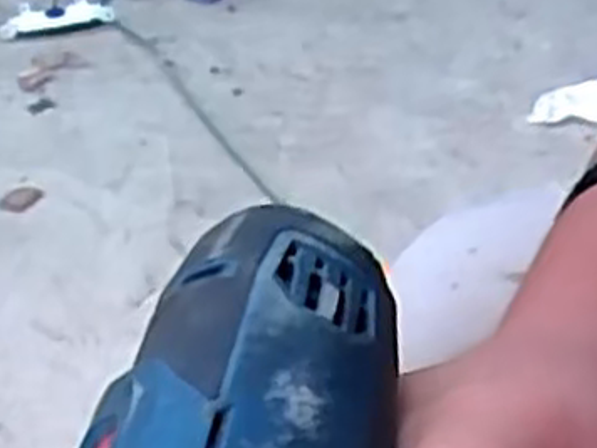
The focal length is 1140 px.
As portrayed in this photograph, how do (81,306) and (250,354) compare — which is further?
(81,306)

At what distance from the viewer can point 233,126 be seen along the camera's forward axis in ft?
4.47

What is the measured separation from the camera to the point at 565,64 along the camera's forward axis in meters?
1.46

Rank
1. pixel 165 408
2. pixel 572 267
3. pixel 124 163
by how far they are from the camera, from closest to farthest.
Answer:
1. pixel 165 408
2. pixel 572 267
3. pixel 124 163

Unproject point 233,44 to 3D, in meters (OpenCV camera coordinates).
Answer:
(-0.083, -0.228, 1.477)

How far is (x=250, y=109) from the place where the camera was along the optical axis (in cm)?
138.4

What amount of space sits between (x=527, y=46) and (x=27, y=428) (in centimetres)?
81.7

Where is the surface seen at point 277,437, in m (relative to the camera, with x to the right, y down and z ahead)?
(-0.004, 0.037, 0.198)

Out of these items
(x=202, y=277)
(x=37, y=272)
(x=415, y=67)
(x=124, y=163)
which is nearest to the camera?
(x=202, y=277)

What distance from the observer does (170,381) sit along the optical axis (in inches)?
8.08

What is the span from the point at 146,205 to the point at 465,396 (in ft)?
3.43

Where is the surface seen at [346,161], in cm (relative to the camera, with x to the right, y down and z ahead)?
(5.4, -7.0, 131.2)

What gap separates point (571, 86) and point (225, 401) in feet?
4.13

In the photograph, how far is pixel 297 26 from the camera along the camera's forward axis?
4.925 feet

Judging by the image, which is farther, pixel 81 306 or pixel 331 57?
pixel 331 57

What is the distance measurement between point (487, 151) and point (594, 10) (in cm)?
35.0

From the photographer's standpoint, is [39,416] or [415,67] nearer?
[39,416]

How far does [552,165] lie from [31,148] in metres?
0.60

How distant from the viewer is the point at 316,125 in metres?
1.37

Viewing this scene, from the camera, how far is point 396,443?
0.722 ft

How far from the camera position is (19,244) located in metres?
1.19

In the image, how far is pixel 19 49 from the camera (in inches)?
55.56

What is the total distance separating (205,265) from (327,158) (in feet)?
3.56
